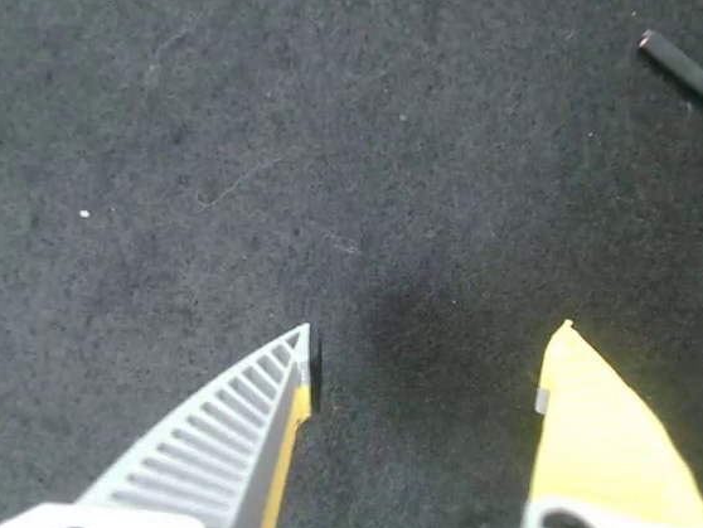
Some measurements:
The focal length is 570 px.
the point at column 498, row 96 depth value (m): 0.14
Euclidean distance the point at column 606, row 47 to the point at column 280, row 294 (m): 0.10
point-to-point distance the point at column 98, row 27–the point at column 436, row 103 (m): 0.08
